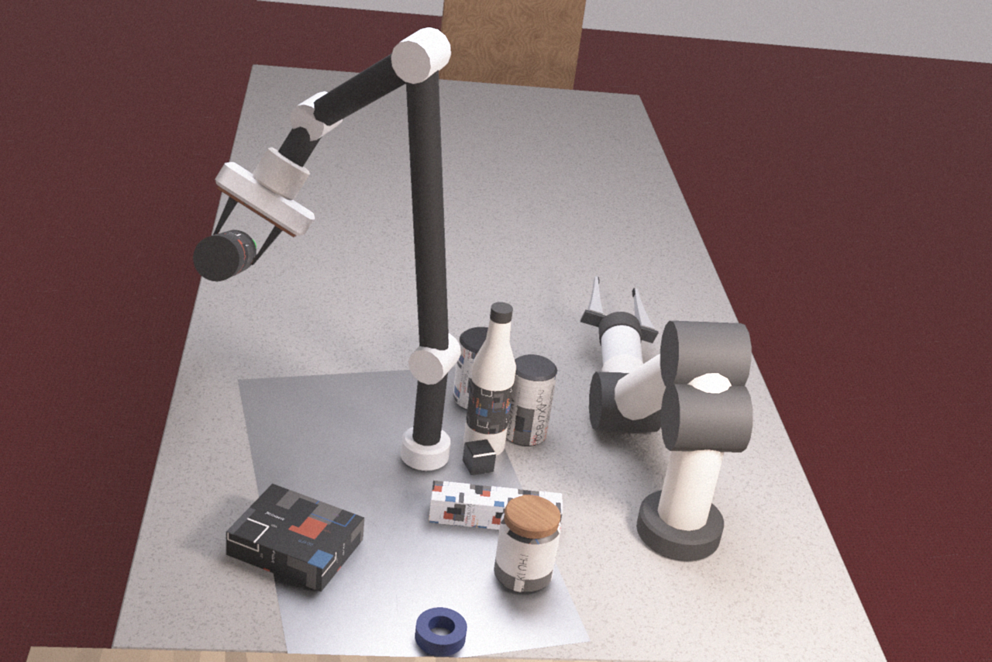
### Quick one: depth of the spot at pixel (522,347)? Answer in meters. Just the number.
2.10

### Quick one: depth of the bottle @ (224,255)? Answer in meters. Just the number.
1.68

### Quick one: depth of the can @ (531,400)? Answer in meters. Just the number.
1.83

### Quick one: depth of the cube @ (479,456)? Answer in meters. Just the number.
1.79

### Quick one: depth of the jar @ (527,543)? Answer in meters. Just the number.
1.57

